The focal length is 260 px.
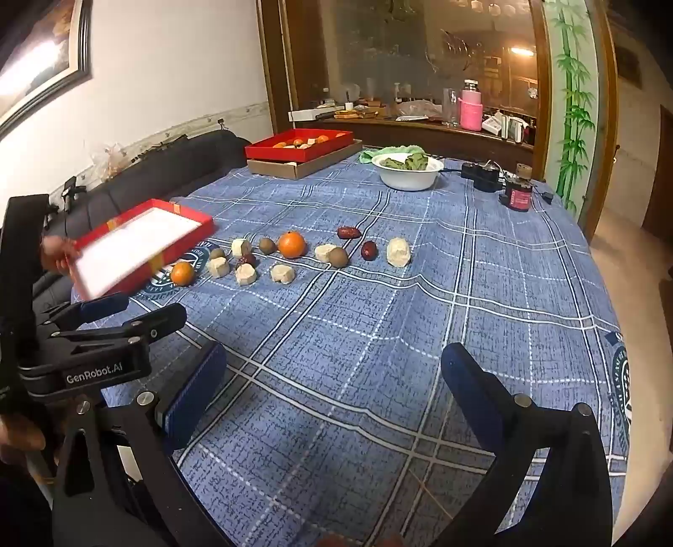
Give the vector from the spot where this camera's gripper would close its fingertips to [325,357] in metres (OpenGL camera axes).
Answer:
(-0.008, -0.034, -0.082)

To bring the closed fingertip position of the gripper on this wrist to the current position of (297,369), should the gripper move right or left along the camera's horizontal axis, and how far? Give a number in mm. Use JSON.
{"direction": "left", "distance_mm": 30}

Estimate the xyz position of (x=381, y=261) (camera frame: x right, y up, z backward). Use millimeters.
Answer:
(59, 16, -311)

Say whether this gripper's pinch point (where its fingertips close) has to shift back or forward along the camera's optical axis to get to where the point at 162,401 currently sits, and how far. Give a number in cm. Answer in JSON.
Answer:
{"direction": "back", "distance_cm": 6.8}

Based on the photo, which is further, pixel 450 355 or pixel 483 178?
pixel 483 178

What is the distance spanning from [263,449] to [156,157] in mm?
1559

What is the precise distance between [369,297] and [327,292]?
0.04 metres

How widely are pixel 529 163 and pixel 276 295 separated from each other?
0.87 m

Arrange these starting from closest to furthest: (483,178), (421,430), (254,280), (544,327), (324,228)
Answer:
(421,430)
(544,327)
(254,280)
(324,228)
(483,178)

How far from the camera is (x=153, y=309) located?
274 millimetres

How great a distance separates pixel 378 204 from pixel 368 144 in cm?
67.2

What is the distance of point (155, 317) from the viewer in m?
0.14

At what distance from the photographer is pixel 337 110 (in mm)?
1132

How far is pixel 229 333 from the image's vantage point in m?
0.24

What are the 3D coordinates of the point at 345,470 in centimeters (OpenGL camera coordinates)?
(0.8, -12.7, -13.3)

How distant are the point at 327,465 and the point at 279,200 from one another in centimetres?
46.6

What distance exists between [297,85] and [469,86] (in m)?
0.96

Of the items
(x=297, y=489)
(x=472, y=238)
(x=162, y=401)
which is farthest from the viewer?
(x=472, y=238)

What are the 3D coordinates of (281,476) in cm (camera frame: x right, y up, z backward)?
(-3.4, -13.2, -12.9)

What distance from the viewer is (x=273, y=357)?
0.21m

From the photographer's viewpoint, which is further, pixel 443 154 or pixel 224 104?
pixel 224 104

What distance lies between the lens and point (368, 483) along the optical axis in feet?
0.41

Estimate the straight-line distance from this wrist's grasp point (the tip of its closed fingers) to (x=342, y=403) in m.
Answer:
0.07

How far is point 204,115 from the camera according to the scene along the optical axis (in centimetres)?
129.3

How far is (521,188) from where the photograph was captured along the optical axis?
37.5 centimetres

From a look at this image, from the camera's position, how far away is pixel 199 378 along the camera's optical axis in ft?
0.25

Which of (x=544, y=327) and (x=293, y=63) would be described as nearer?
(x=544, y=327)
